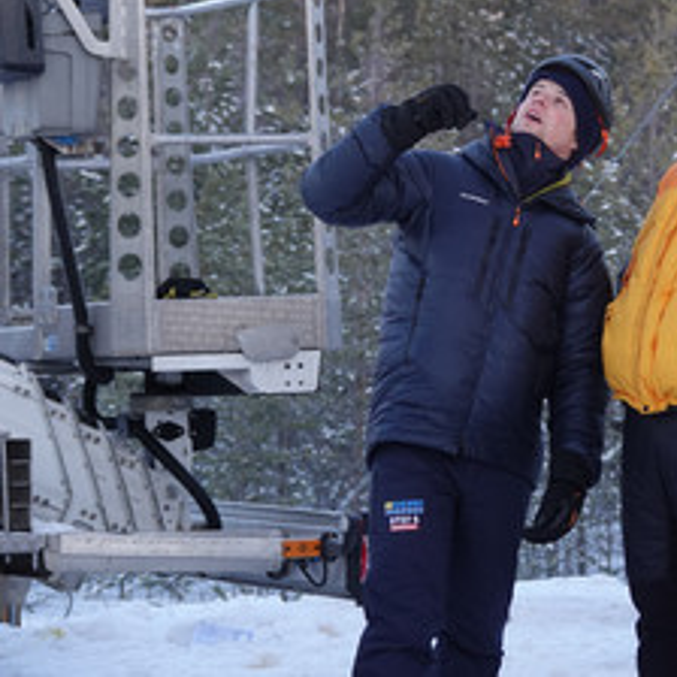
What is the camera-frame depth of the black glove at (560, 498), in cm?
950.0
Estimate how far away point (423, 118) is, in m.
9.340
